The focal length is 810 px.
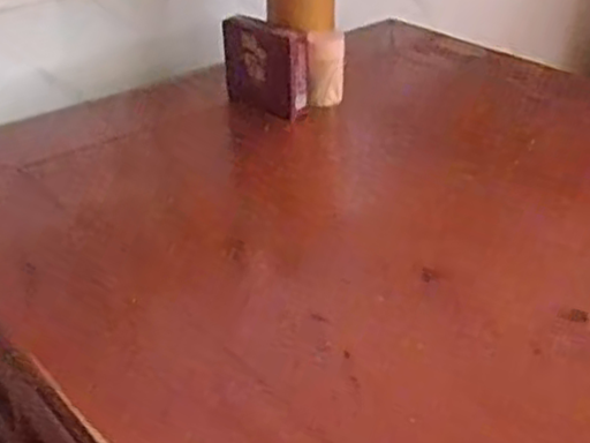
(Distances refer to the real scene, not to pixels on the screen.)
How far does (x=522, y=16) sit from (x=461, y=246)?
0.808 m

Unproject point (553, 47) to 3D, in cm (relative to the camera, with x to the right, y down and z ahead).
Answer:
(54.3, -36.4, 174.5)

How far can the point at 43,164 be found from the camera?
893 mm

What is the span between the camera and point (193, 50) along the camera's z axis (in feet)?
3.934

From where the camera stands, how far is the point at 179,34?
1176 millimetres

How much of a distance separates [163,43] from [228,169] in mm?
301

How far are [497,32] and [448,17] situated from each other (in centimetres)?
14.4

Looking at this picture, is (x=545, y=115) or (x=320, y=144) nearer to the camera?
(x=320, y=144)

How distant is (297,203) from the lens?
963 mm

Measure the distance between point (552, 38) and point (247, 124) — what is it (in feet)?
3.250

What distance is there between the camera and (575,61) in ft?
5.875

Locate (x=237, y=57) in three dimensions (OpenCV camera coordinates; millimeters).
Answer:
(-69, -197, 981)

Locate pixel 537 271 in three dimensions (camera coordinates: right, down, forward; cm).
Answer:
(30.2, 6.3, 102.4)

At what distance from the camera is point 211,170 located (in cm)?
96.9

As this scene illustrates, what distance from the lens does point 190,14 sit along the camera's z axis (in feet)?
3.822

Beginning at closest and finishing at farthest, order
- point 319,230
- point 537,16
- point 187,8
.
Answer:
point 319,230, point 187,8, point 537,16

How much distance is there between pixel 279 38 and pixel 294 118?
94 millimetres

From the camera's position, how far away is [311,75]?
3.126 ft

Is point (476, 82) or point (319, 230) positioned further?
point (476, 82)

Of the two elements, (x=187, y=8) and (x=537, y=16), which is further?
(x=537, y=16)

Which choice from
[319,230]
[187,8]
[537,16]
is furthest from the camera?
[537,16]

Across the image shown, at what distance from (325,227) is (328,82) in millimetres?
175

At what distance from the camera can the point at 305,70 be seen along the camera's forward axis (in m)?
0.943
